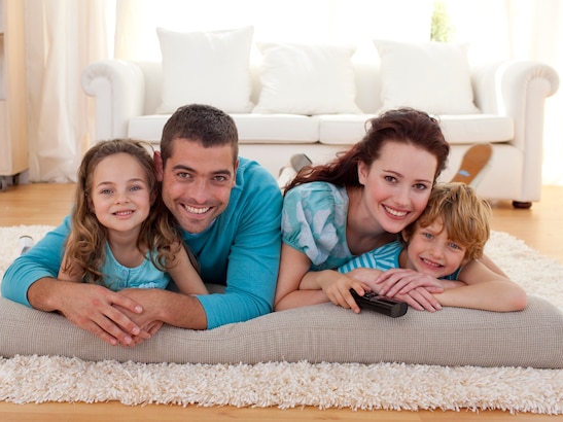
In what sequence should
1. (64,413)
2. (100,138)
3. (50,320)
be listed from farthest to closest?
(100,138) → (50,320) → (64,413)

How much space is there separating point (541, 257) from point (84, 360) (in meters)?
1.99

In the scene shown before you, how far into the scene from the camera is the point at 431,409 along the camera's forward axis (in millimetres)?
1506

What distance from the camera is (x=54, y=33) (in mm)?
5115

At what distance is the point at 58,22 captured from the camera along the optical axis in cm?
510

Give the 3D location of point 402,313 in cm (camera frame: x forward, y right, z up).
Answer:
(169, 29, -24)

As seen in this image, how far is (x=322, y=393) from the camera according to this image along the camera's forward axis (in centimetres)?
154

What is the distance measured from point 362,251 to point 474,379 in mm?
563

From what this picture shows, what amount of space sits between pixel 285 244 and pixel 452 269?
17.6 inches

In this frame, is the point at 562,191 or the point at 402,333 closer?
the point at 402,333

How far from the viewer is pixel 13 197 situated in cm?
455

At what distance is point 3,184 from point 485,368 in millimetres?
3924

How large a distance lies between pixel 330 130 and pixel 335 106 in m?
0.48

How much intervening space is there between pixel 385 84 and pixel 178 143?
121 inches

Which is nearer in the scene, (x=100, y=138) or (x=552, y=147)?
(x=100, y=138)

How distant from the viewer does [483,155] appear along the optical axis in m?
3.46

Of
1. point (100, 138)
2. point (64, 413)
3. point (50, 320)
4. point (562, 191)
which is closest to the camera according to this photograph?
point (64, 413)

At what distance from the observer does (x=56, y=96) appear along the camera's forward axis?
5161 mm

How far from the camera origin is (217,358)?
5.51ft

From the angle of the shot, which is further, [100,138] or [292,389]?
[100,138]

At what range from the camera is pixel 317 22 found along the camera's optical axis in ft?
17.2

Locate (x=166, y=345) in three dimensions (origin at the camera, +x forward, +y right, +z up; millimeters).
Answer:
(1676, -272, -317)

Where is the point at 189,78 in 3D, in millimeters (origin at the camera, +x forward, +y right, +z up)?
(4473, -577, 833)
